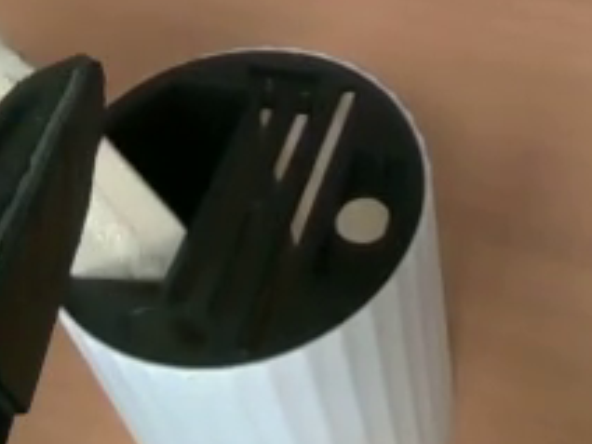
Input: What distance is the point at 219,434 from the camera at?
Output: Its depth is about 356 mm.
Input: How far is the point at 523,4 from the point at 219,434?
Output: approx 465 mm
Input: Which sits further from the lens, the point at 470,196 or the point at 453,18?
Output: I think the point at 453,18.
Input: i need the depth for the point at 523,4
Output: It's 692 mm away.
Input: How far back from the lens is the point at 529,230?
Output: Roughly 569 mm from the viewpoint.
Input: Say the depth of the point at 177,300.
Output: Maybe 336 mm.
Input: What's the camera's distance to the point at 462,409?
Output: About 506 mm.
